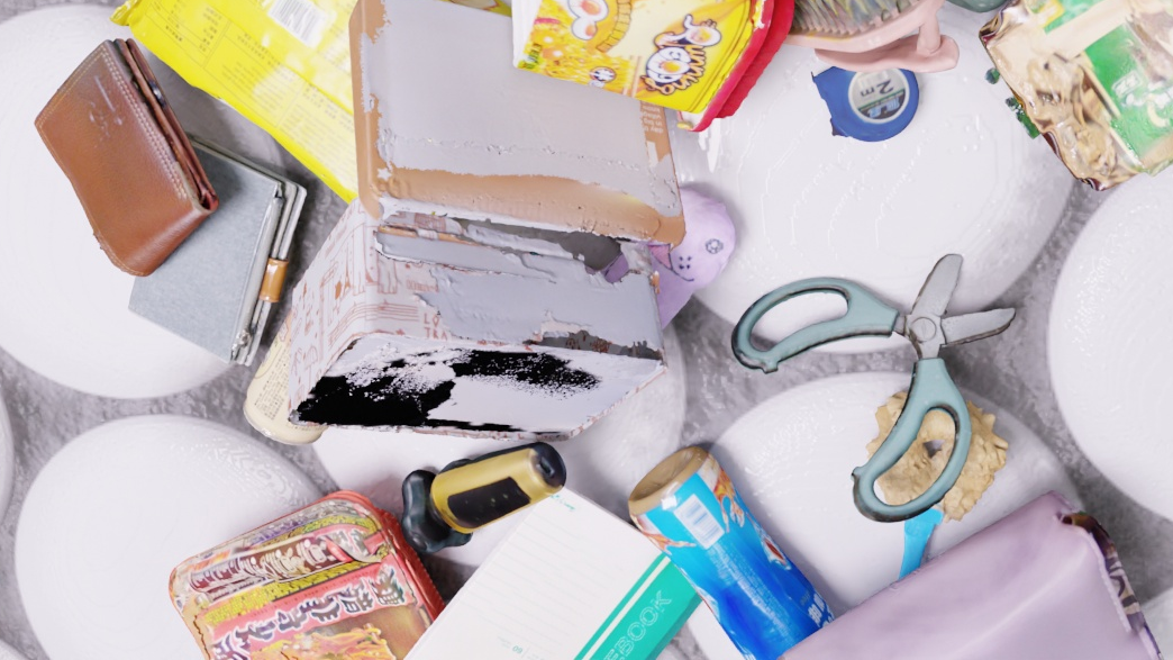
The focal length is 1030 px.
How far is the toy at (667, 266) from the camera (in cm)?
64.0
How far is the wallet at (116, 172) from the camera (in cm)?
63.5
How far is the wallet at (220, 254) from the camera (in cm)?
67.8
